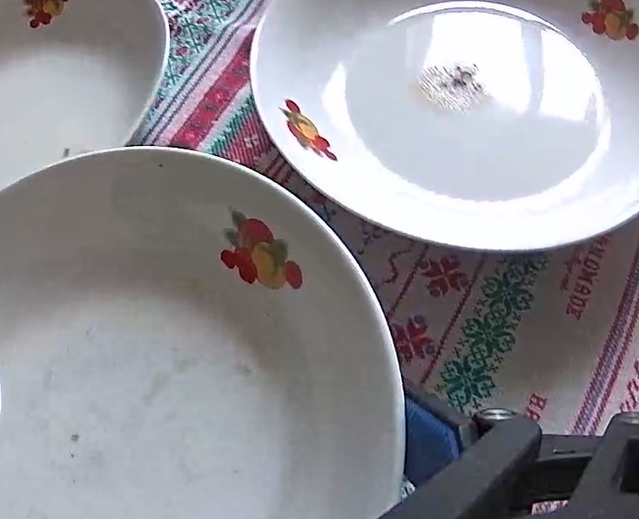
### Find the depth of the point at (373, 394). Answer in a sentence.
The distance between the lens and the point at (373, 394) is 12.8 centimetres.

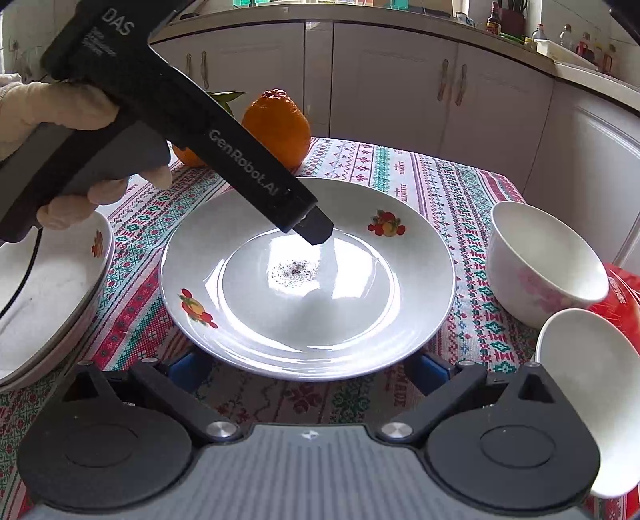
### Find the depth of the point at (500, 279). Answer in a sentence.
The distance between the lens and the point at (500, 279) is 17.1 centimetres.

